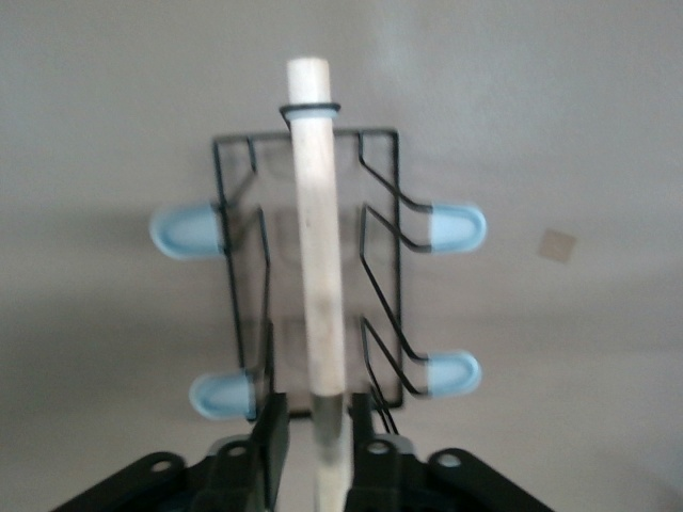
In camera coordinates, the point at (x=561, y=131) has a depth of 31.6 centimeters.
Along the camera's viewing axis, the point at (x=154, y=61) is 28.4 centimeters out.
Looking at the point at (x=275, y=81) and the point at (x=317, y=416), the one further back is the point at (x=275, y=81).
The photo places the point at (x=529, y=255) at a depth of 33.9 centimeters.
Going straight from the point at (x=529, y=255) to the point at (x=317, y=416) covers 24.7 centimeters.
